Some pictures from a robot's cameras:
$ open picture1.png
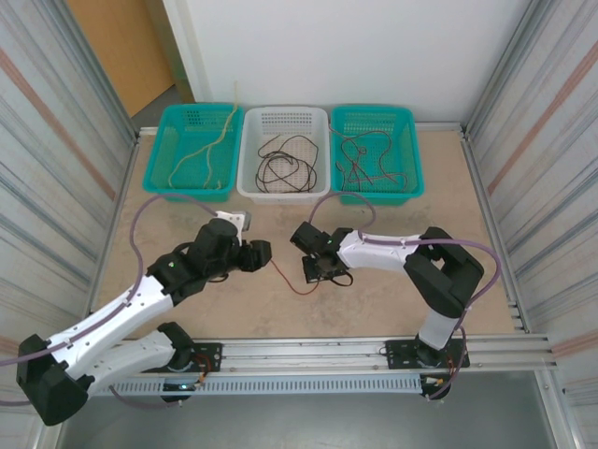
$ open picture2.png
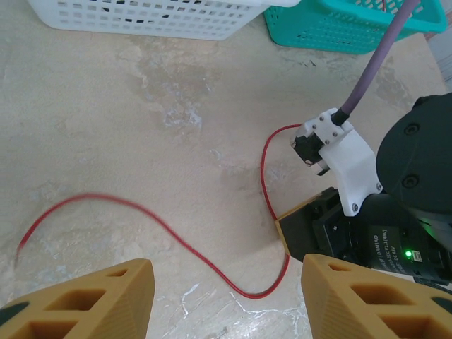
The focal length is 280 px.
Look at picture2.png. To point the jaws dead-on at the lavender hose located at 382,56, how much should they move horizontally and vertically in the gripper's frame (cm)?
right 9.1 and up 6.0
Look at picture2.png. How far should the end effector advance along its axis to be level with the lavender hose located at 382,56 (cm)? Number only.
10.3
